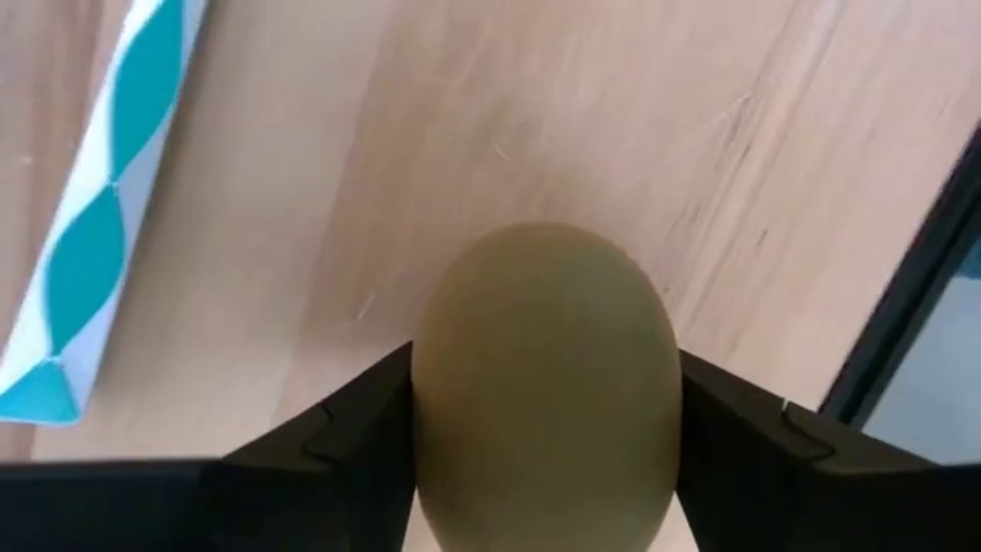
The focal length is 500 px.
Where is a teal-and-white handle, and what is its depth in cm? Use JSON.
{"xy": [59, 336], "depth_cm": 9.0}
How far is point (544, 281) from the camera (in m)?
0.078
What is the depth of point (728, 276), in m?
0.127
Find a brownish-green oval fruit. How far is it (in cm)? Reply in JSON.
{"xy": [546, 373], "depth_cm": 7.4}
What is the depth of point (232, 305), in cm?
10.2
